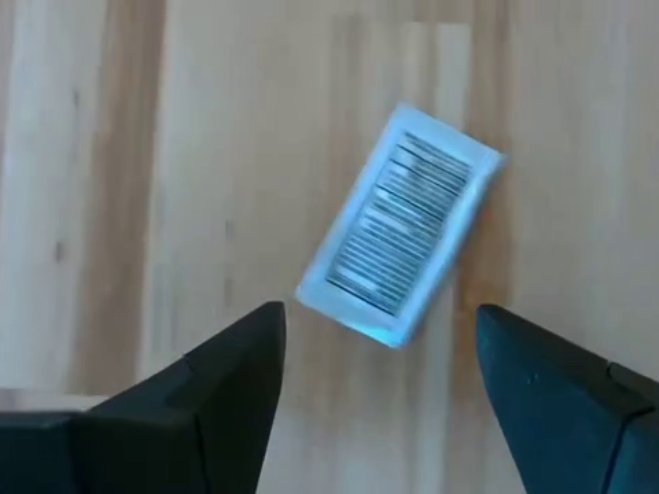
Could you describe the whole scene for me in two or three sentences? The camera looks down on a light wooden surface made of planks in varying shades of tan and brown. A white rectangular item with a block of dark printed lines rests on it at a slant. Two dark gripper fingers reach in from the lower left and lower right corners.
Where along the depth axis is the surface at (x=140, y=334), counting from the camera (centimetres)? 12.6 centimeters
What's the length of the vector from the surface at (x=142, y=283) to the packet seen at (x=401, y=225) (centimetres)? 7.5 centimeters
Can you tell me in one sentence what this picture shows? A small white rectangular packet with a panel of dark printed text lies on a wooden surface, with two dark gripper fingers at the bottom of the view.
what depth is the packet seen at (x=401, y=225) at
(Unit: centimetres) 12.4 centimeters
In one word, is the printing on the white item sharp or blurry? Blurry
